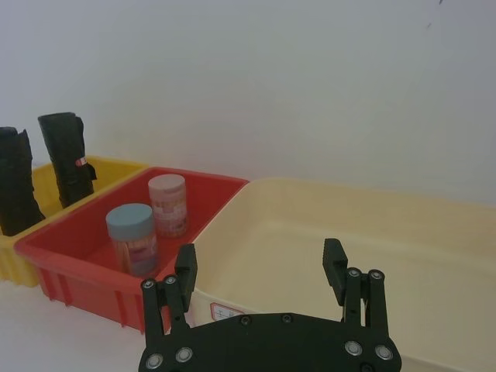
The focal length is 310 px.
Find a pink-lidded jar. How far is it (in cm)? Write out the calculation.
Location: (166, 187)
Edge pixels: (165, 174), (173, 236)
Apparent span = √((173 − 165)² + (236 − 174)²) = 63 px
True span ≈ 8.8 cm
Distance = focal length × true span ÷ apparent span = 310 × 8.8 ÷ 63 = 43.3 cm
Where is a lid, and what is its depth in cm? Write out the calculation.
Location: (129, 221)
Edge pixels: (107, 224), (153, 219)
Apparent span = √((153 − 107)² + (224 − 219)²) = 46 px
True span ≈ 4.7 cm
Distance = focal length × true span ÷ apparent span = 310 × 4.7 ÷ 46 = 31.7 cm
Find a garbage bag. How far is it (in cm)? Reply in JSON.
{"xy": [63, 128], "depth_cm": 42.7}
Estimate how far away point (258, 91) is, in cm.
46.7
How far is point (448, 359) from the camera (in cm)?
26.6
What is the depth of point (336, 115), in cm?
44.3
